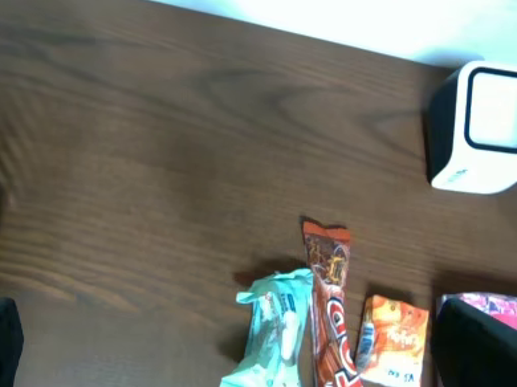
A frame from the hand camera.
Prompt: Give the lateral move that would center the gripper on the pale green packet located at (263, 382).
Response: 3.1 cm right

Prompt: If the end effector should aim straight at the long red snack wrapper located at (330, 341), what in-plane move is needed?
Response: 9.4 cm right and 23.3 cm down

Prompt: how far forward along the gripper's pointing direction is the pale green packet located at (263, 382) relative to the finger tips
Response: 16.7 cm

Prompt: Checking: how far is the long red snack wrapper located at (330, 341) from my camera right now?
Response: 38.2 cm

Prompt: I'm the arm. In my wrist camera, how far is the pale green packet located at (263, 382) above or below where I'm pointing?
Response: 23.7 cm down

